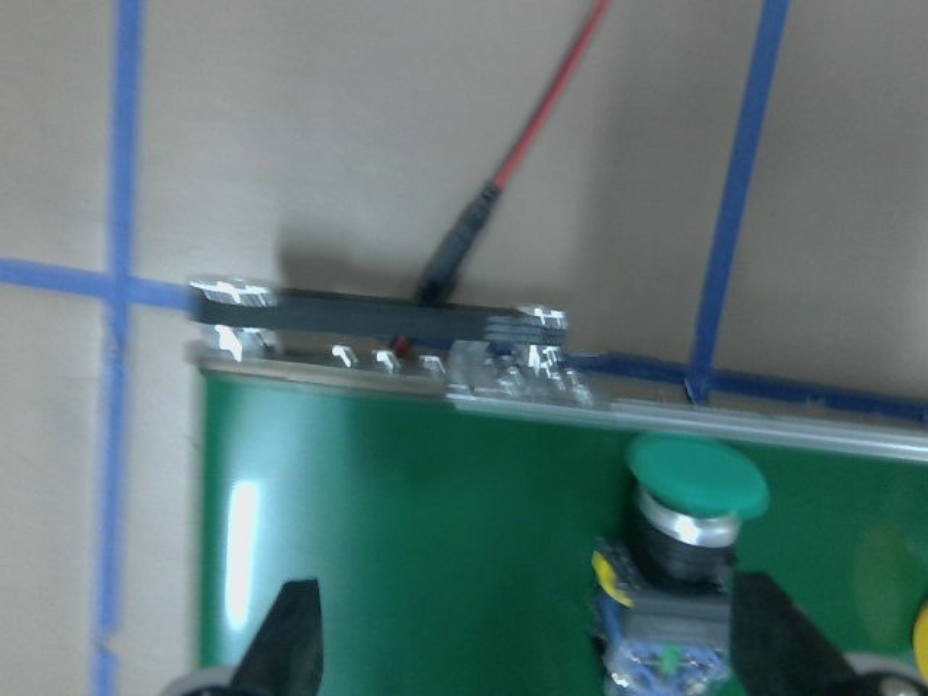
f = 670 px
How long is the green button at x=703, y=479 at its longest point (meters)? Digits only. 0.045
